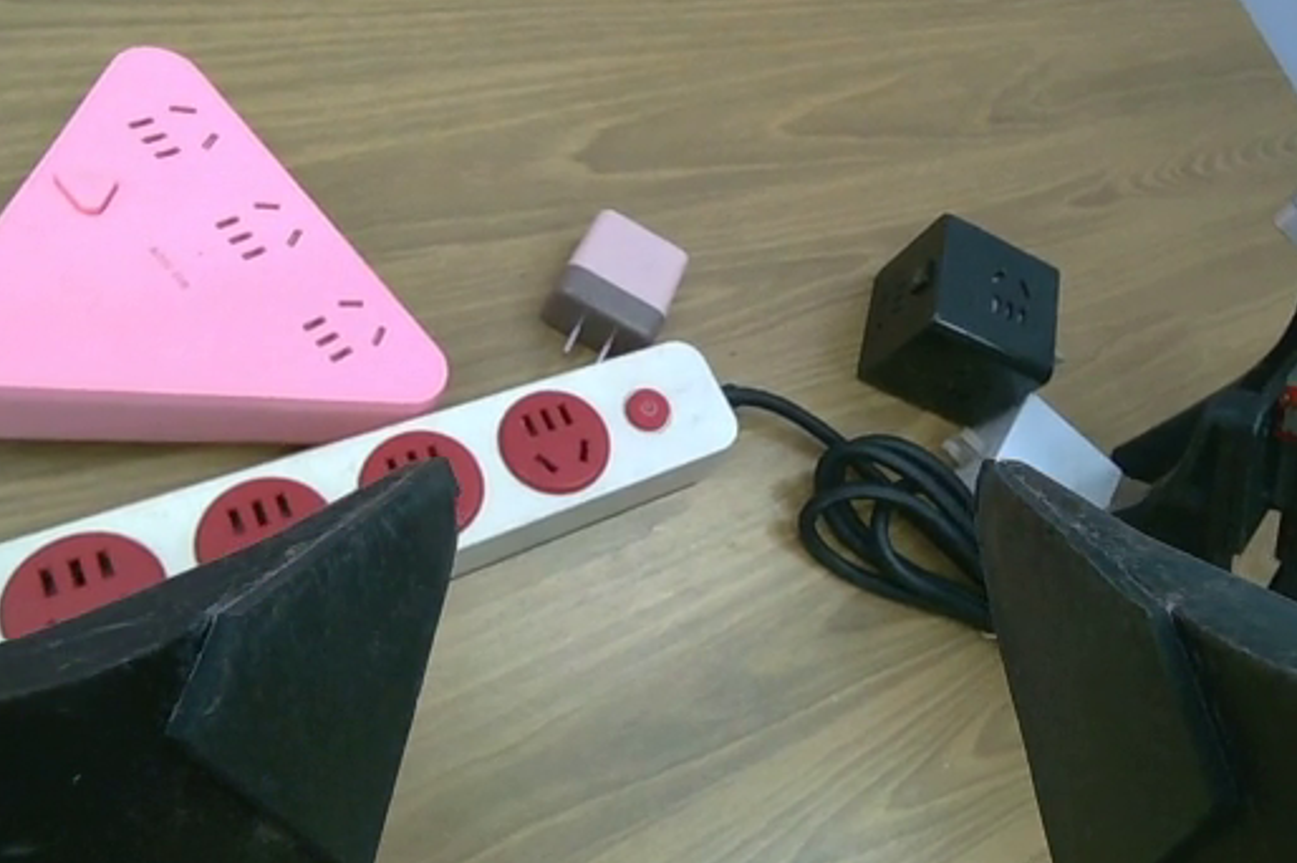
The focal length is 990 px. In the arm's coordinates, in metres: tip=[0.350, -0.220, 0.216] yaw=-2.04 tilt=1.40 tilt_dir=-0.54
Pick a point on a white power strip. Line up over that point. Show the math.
White power strip: at (581, 445)
Spot straight below the gripper: (476, 699)
Gap right in the image ≈ 0.019 m
Gap up in the image ≈ 0.077 m
Image right, in the arm's axes = (cos(yaw), sin(yaw)) = (cos(-2.04), sin(-2.04)) = (-0.452, -0.892)
Image up, in the arm's axes = (-sin(yaw), cos(yaw)) = (0.892, -0.452)
Move = gap right * image right + gap up * image up = 0.019 * (-0.452, -0.892) + 0.077 * (0.892, -0.452) = (0.060, -0.052) m
Goal = tip + move = (0.350, -0.220) + (0.060, -0.052) = (0.410, -0.272) m
Length of the move = sqrt(0.060^2 + (-0.052)^2) = 0.079 m
Lined up before moving (within 0.02 m)? 0.079 >= 0.02, so no
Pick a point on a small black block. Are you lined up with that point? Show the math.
Small black block: at (957, 344)
Spot straight below the gripper: (476, 699)
Gap right in the image ≈ 0.158 m
Gap up in the image ≈ 0.136 m
Image right, in the arm's axes = (cos(yaw), sin(yaw)) = (cos(-2.04), sin(-2.04)) = (-0.452, -0.892)
Image up, in the arm's axes = (-sin(yaw), cos(yaw)) = (0.892, -0.452)
Move = gap right * image right + gap up * image up = 0.158 * (-0.452, -0.892) + 0.136 * (0.892, -0.452) = (0.050, -0.202) m
Goal = tip + move = (0.350, -0.220) + (0.050, -0.202) = (0.400, -0.422) m
Length of the move = sqrt(0.050^2 + (-0.202)^2) = 0.208 m
Lined up (within 0.02 m)? 0.208 >= 0.02, so no
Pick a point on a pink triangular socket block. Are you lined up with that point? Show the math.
Pink triangular socket block: at (160, 291)
Spot straight below the gripper: (476, 699)
Gap right in the image ≈ -0.111 m
Gap up in the image ≈ 0.096 m
Image right, in the arm's axes = (cos(yaw), sin(yaw)) = (cos(-2.04), sin(-2.04)) = (-0.452, -0.892)
Image up, in the arm's axes = (-sin(yaw), cos(yaw)) = (0.892, -0.452)
Move = gap right * image right + gap up * image up = -0.111 * (-0.452, -0.892) + 0.096 * (0.892, -0.452) = (0.136, 0.056) m
Goal = tip + move = (0.350, -0.220) + (0.136, 0.056) = (0.486, -0.164) m
Length of the move = sqrt(0.136^2 + 0.056^2) = 0.147 m
Lined up (within 0.02 m)? 0.147 >= 0.02, so no
